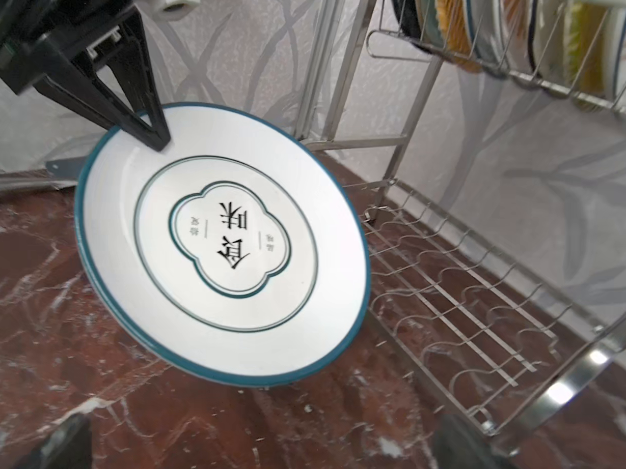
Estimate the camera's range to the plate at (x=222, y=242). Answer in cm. 22.7 cm
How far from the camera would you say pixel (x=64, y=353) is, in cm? 28.6 cm
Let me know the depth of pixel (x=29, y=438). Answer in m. 0.232 m
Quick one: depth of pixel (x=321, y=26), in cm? 77.3 cm
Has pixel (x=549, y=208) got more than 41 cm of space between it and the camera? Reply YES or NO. YES
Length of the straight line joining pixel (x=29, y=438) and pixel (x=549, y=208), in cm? 68.6 cm
